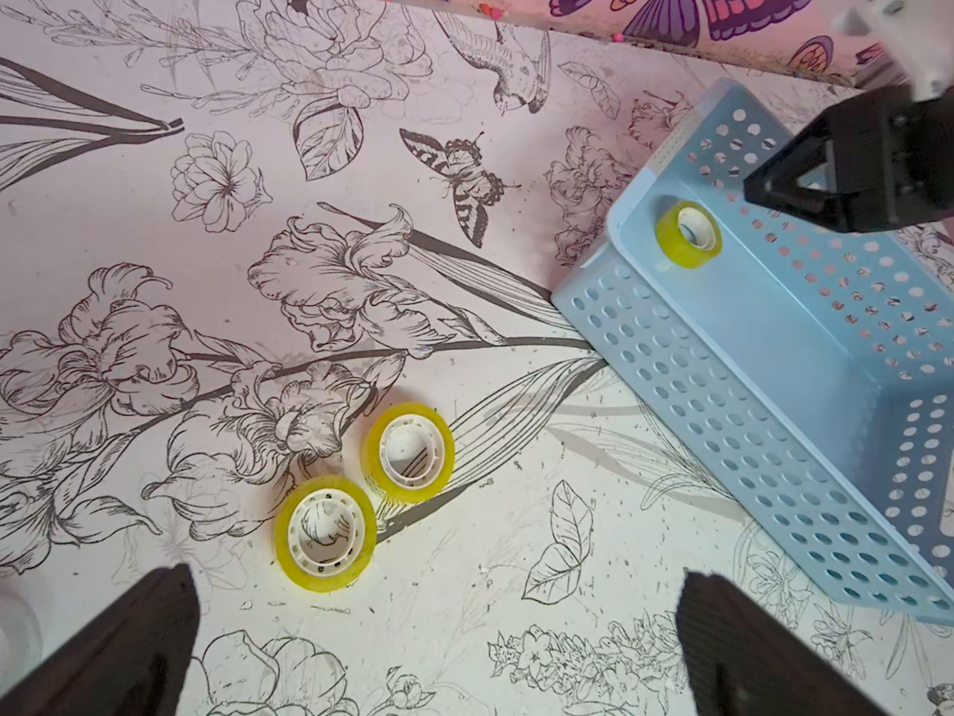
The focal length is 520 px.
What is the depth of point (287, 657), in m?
0.23
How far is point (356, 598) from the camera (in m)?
0.25
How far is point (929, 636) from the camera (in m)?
0.36
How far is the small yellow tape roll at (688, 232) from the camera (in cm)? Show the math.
Physical span: about 4.7 cm
Opposite edges: (670, 208), (707, 261)
Span in pixels = sqrt((707 - 670)^2 + (261 - 208)^2) = 65 px
Depth = focal length * physical span / span in pixels = 520 * 4.7 / 65 = 37.6 cm
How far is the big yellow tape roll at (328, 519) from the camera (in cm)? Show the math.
Physical span: about 4.6 cm
Opposite edges: (275, 534), (376, 534)
Span in pixels = 376 - 275 = 101 px
Depth = focal length * physical span / span in pixels = 520 * 4.6 / 101 = 23.7 cm
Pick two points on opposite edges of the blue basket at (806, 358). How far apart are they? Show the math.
Physical span: about 20.4 cm
Opposite edges: (730, 490), (938, 282)
Span in pixels = sqrt((938 - 730)^2 + (490 - 282)^2) = 294 px
